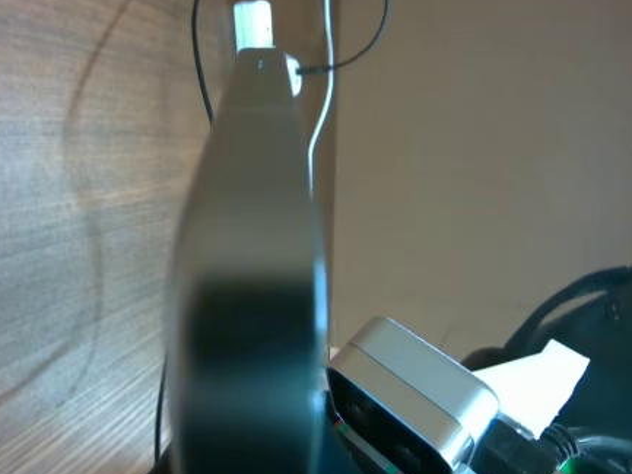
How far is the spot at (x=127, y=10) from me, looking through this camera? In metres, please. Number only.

0.331

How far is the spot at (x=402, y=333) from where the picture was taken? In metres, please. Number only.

0.138

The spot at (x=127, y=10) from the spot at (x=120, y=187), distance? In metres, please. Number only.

0.129

